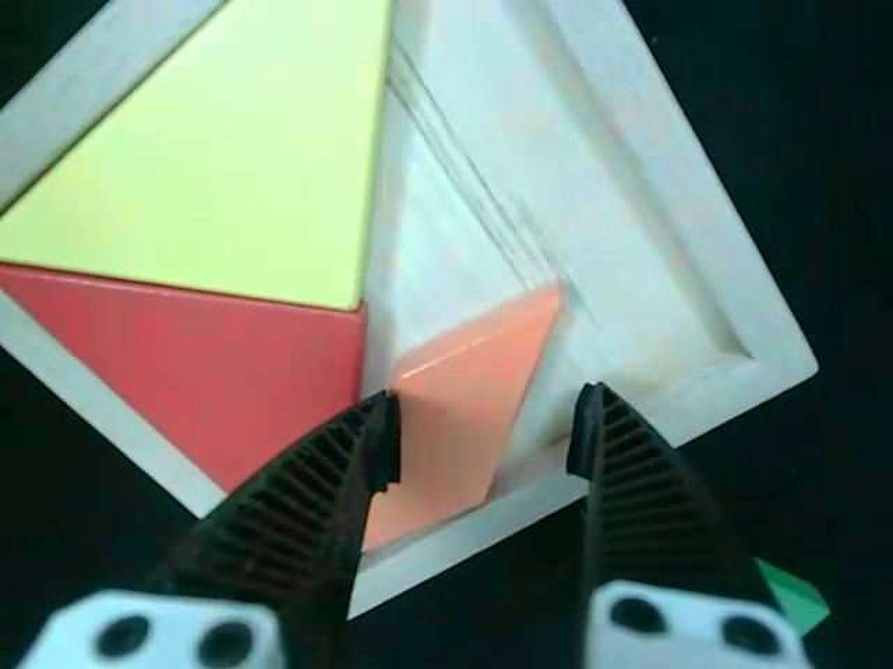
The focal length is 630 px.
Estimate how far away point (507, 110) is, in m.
0.103
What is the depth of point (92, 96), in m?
0.100
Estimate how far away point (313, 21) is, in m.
0.094
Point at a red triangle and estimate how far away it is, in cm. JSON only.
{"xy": [209, 377], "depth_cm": 11.6}
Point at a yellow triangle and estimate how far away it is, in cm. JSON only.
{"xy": [237, 154], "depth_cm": 10.2}
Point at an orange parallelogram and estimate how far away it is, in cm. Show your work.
Position in the image: (468, 402)
Opposite edges: (388, 388), (508, 437)
Apparent size = √((508 - 388)² + (437 - 388)²) = 130 px
Physical size ≈ 2.5 cm
Distance = focal length × physical size / apparent size = 630 × 2.5 / 130 = 12.1 cm
